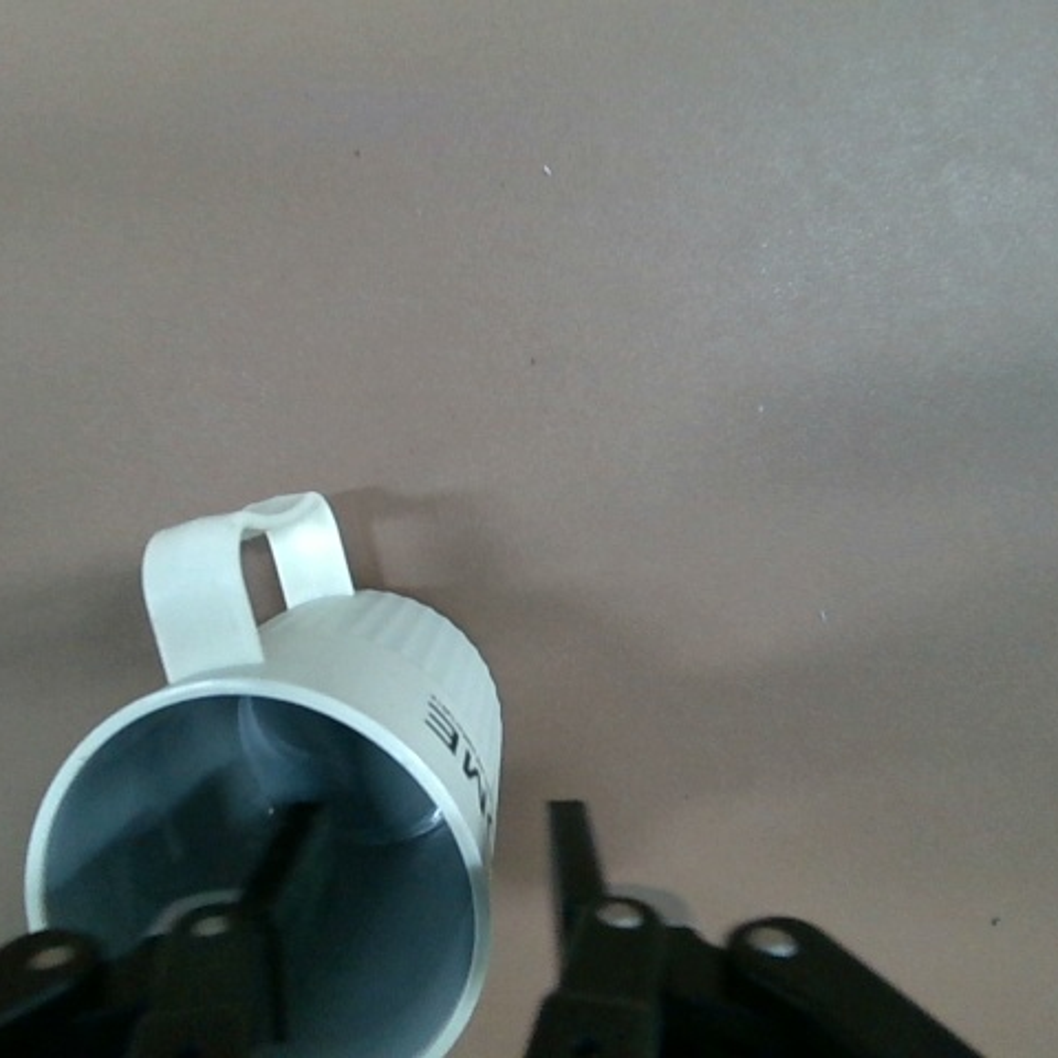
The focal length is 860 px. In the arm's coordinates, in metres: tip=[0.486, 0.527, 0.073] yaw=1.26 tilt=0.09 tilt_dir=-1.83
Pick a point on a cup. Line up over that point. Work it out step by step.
Cup: at (353, 704)
Where the gripper would land: (476, 719)
Gap right in the image ≈ -0.009 m
Gap up in the image ≈ 0.036 m
Image right, in the arm's axes = (cos(yaw), sin(yaw)) = (cos(1.26), sin(1.26)) = (0.306, 0.952)
Image up, in the arm's axes = (-sin(yaw), cos(yaw)) = (-0.952, 0.306)
Move = gap right × image right + gap up × image up = -0.009 × (0.306, 0.952) + 0.036 × (-0.952, 0.306) = (-0.037, 0.002) m
Target = tip + move = (0.486, 0.527) + (-0.037, 0.002) = (0.449, 0.529) m
Length of the move = √((-0.037)² + 0.002²) = 0.037 m
Lined up already (within 0.02 m)? 0.037 ≥ 0.02, so no
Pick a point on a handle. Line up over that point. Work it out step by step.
Handle: at (192, 574)
Where the gripper would land: (476, 719)
Gap right in the image ≈ -0.038 m
Gap up in the image ≈ 0.055 m
Image right, in the arm's axes = (cos(yaw), sin(yaw)) = (cos(1.26), sin(1.26)) = (0.306, 0.952)
Image up, in the arm's axes = (-sin(yaw), cos(yaw)) = (-0.952, 0.306)
Move = gap right × image right + gap up × image up = -0.038 × (0.306, 0.952) + 0.055 × (-0.952, 0.306) = (-0.064, -0.019) m
Target = tip + move = (0.486, 0.527) + (-0.064, -0.019) = (0.422, 0.508) m
Length of the move = √((-0.064)² + (-0.019)²) = 0.067 m
Lined up already (within 0.02 m)? 0.067 ≥ 0.02, so no
